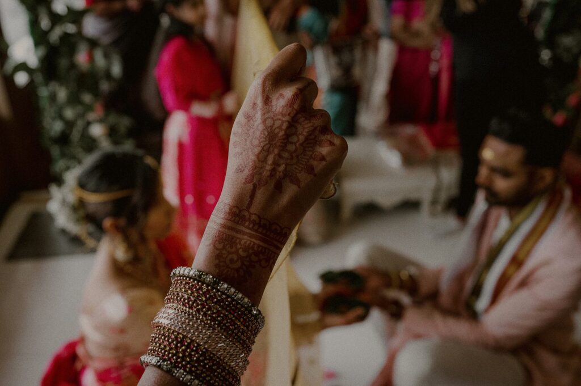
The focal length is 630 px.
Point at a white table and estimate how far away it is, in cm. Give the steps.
Position in the image: (394, 178)
Opposite edges: (339, 175), (456, 183)
Span in the image = √((456 - 339)² + (183 - 175)²) = 117 px
Actual span ≈ 64.6 cm
Depth = focal length × actual span / span in the image = 630 × 64.6 / 117 = 347.8 cm
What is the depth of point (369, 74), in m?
4.448
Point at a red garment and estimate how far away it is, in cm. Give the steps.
Position in the image: (192, 134)
Opposite edges: (185, 38), (197, 246)
Span in the image = √((197 - 185)² + (246 - 38)²) = 208 px
Actual span ≈ 93.8 cm
Depth = focal length × actual span / span in the image = 630 × 93.8 / 208 = 284.1 cm
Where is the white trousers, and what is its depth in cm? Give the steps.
Position in the image: (434, 352)
Opposite edges: (345, 259), (523, 385)
Span in the image = √((523 - 345)² + (385 - 259)²) = 218 px
Actual span ≈ 65.8 cm
Depth = focal length × actual span / span in the image = 630 × 65.8 / 218 = 190.2 cm
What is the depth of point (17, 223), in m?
3.557
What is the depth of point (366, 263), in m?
2.268
